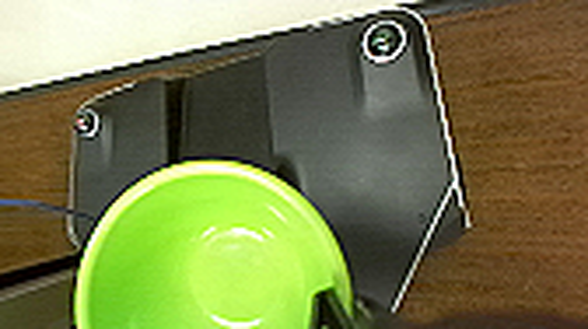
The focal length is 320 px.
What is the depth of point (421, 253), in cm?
37.1
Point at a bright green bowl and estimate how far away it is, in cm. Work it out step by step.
Pixel: (211, 253)
Edge pixels: (85, 245), (337, 245)
Size in the image = 337 - 85 = 252 px
Actual size ≈ 12.4 cm
Depth = focal length × actual size / size in the image = 320 × 12.4 / 252 = 15.7 cm
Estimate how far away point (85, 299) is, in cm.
14.9
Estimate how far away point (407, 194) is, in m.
0.385
